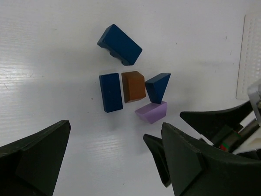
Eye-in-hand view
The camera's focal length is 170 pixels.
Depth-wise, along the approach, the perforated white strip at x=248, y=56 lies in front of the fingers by 25.9 cm.
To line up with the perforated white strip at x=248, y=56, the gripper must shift right.
